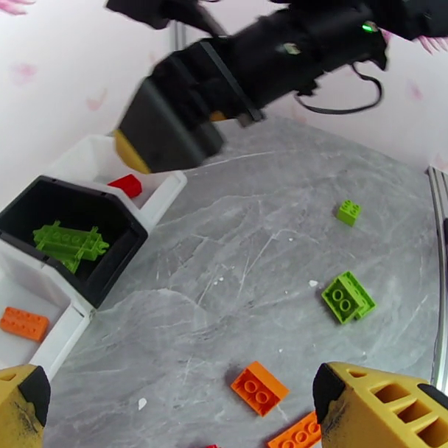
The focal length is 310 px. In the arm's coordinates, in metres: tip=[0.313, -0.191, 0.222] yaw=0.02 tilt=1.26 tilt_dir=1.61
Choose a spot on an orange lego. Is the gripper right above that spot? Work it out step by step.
Orange lego: pixel (259, 387)
Where the gripper would land: (194, 442)
Error right in the image ≈ 0.063 m
Error up in the image ≈ 0.049 m
Image right, in the arm's axes = (cos(yaw), sin(yaw)) = (cos(0.02), sin(0.02)) = (1.000, 0.020)
Image up, in the arm's axes = (-sin(yaw), cos(yaw)) = (-0.020, 1.000)
Move = error right * image right + error up * image up = 0.063 * (1.000, 0.020) + 0.049 * (-0.020, 1.000) = (0.062, 0.050) m
Target = tip + move = (0.313, -0.191) + (0.062, 0.050) = (0.375, -0.141) m
Length of the move = sqrt(0.062^2 + 0.050^2) = 0.080 m
Lined up (within 0.02 m)? 0.080 >= 0.02, so no
